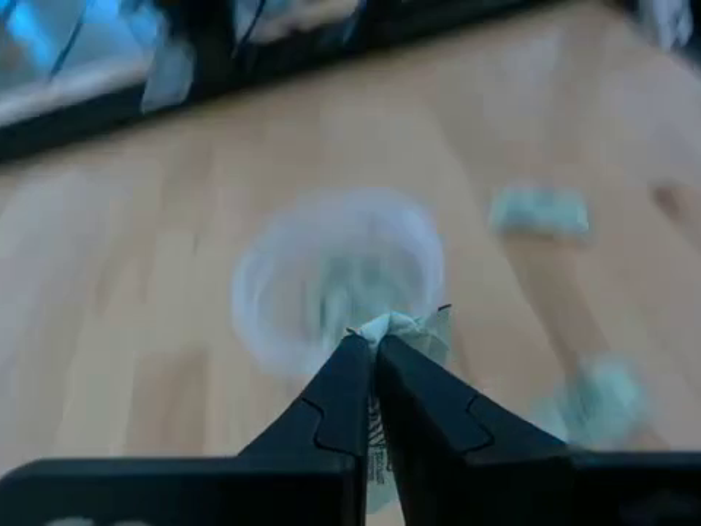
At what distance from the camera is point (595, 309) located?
0.845 feet

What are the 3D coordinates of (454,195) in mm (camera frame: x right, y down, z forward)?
(72, -47, 333)

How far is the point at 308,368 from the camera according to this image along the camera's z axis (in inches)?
8.22

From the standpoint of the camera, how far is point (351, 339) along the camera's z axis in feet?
0.341

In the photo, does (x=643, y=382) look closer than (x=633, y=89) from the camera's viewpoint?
Yes

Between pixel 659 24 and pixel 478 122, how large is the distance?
0.579 ft

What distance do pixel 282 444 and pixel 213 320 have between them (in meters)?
0.251

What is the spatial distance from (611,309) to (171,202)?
32.4 centimetres

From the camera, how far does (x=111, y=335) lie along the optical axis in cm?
30.6

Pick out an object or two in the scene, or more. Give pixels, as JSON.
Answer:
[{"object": "green-and-white sachet", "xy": [406, 339]}]

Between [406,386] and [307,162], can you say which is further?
[307,162]

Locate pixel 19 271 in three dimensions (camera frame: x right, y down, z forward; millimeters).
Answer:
(-270, 7, 368)

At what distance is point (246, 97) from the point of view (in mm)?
475

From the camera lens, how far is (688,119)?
340 mm

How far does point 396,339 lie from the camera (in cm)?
10.4

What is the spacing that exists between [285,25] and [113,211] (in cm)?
28.1

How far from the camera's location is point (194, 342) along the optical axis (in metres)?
0.290

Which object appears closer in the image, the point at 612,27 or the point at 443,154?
the point at 443,154
